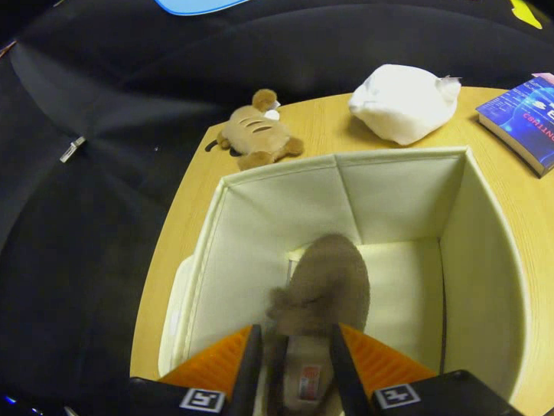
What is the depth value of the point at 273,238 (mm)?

The camera is 256 mm from the point at 273,238.

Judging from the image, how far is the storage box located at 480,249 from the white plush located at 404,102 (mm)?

I'd say 256 mm.

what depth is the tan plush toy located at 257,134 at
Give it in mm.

Estimated at 414 mm.

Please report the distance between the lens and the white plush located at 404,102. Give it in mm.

That's 282 mm.

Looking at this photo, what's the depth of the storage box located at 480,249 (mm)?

Roughly 123 mm.

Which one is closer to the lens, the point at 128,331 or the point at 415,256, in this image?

Going with the point at 415,256.

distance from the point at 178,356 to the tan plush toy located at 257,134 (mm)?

They're about 386 mm apart.

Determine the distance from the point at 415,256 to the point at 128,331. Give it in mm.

That's roughly 827 mm.

